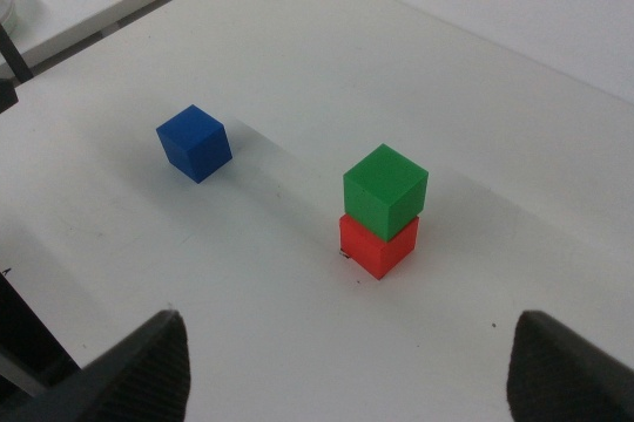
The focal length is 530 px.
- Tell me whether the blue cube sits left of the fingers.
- yes
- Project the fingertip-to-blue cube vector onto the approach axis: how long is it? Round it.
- 0.42 meters
